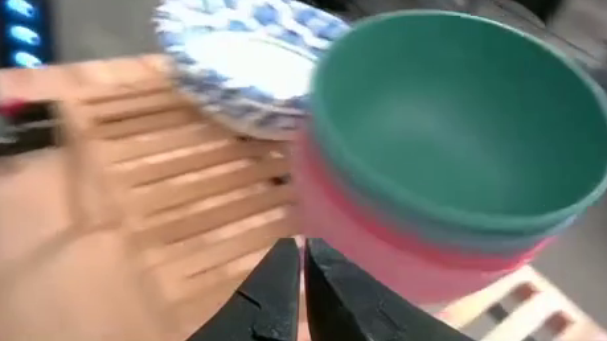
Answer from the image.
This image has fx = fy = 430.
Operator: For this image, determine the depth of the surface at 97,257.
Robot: approx. 42.3 cm
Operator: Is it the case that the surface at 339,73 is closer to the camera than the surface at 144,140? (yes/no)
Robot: yes
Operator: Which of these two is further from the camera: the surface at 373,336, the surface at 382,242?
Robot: the surface at 382,242
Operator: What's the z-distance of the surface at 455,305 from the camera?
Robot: approx. 28.4 cm
